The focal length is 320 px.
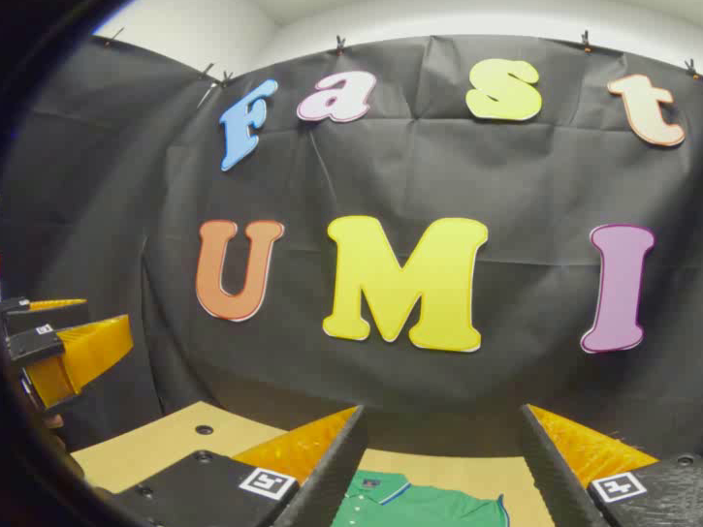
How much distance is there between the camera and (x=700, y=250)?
350 millimetres

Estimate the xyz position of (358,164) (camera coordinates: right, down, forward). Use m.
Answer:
(0.005, -0.268, 0.714)

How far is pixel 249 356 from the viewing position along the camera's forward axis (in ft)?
2.468

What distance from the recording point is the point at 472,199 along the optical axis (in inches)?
23.95

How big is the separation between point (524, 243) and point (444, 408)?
1.445 ft

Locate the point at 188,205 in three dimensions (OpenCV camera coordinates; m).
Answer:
(-0.541, -0.204, 0.883)

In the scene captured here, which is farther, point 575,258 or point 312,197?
point 312,197

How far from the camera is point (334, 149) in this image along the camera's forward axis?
0.741m

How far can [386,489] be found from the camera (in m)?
0.491

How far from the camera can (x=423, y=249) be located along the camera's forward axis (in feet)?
2.069

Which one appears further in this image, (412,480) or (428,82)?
(428,82)

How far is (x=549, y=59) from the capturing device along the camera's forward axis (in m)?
0.570

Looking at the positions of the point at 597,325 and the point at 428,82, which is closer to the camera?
the point at 597,325

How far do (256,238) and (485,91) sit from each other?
2.369 ft

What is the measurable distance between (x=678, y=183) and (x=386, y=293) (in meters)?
0.767

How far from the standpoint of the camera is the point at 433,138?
2.166ft

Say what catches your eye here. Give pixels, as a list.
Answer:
- tabletop (144, 449)

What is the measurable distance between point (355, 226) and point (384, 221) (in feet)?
0.221
